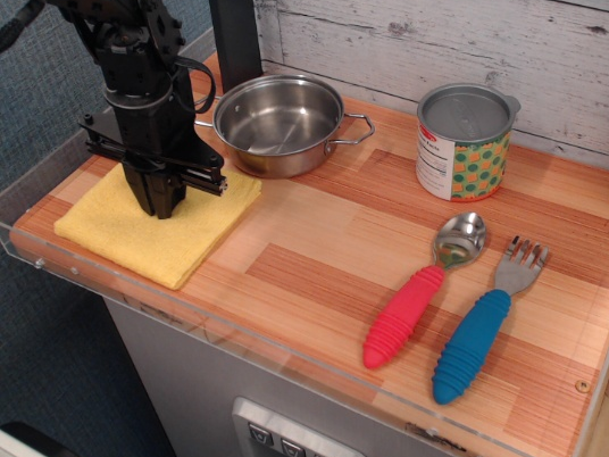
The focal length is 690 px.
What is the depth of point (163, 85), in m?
0.422
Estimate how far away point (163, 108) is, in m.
0.430
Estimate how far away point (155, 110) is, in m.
0.423
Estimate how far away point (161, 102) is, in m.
0.417
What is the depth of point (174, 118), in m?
0.447
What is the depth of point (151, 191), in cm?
48.7
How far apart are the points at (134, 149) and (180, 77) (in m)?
0.056
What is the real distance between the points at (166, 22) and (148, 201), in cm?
13.9
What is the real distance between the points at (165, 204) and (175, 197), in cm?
1.3
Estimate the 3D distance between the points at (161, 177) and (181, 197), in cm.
4.2
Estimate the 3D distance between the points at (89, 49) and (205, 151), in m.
0.093
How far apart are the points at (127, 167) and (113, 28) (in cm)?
9.9
